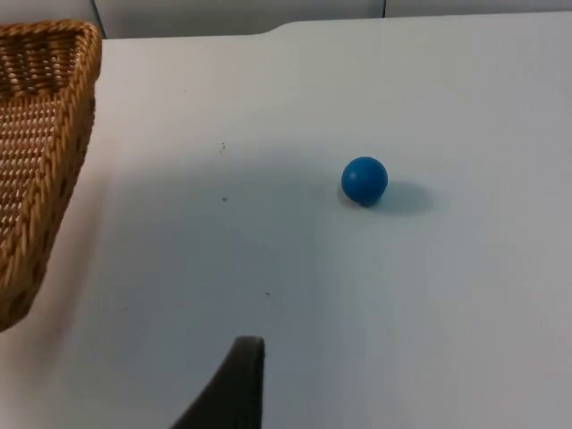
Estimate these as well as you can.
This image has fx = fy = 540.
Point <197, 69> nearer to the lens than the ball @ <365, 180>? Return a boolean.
False
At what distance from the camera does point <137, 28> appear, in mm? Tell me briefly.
The distance from the camera to point <137, 28> is 781 mm.
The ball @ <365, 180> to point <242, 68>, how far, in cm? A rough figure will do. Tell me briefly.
A string stretched from the ball @ <365, 180> to point <242, 68> would measure 28 cm.
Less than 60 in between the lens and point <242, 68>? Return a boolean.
True
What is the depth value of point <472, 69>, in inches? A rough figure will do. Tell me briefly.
From where the picture was taken, point <472, 69> is about 26 in away.
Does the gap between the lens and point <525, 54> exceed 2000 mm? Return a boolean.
False
